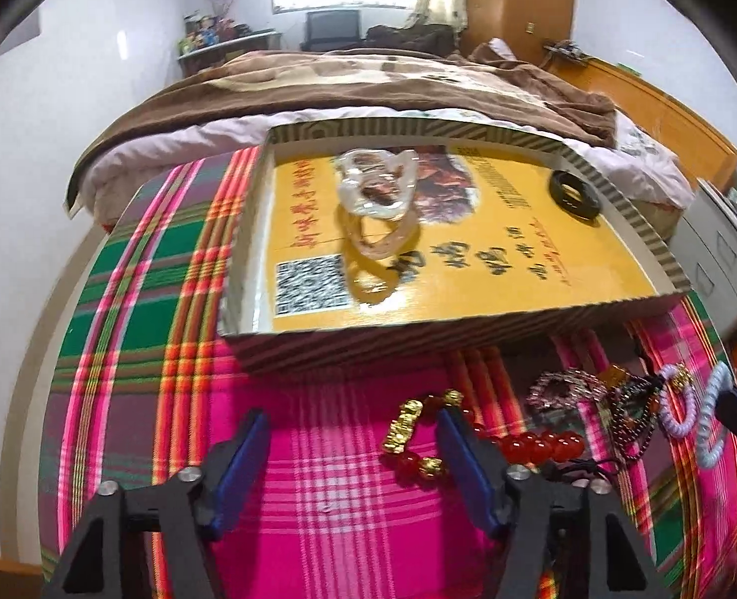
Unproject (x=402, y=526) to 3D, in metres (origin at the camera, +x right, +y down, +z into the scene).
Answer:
(0.014, 0.085, 0.092)

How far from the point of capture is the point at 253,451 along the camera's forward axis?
0.089 m

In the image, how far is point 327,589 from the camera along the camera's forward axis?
0.074m

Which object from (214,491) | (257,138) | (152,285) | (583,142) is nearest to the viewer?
(214,491)

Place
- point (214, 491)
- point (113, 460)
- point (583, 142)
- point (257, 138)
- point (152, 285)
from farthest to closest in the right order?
point (583, 142)
point (257, 138)
point (152, 285)
point (113, 460)
point (214, 491)

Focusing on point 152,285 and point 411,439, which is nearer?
point 411,439

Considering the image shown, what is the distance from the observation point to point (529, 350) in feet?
0.469

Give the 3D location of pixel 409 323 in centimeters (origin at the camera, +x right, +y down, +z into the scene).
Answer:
(1.5, 0.8, 10.8)

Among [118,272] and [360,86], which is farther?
[360,86]

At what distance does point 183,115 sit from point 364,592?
751 mm

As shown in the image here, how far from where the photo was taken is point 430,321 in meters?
0.109

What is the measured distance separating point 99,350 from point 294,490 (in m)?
0.150

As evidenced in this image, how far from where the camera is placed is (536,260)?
181 millimetres

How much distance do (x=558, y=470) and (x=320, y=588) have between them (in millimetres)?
107

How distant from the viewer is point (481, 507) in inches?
2.50

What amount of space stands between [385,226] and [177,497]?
0.585 feet

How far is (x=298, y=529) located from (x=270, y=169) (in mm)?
252

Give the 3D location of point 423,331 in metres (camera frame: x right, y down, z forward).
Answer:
(0.021, 0.012, 0.115)

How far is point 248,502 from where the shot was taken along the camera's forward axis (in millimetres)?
94

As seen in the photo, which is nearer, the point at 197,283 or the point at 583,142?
the point at 197,283

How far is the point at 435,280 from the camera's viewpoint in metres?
0.164

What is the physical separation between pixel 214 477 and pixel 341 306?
4.03 inches

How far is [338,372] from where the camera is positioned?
0.133 meters
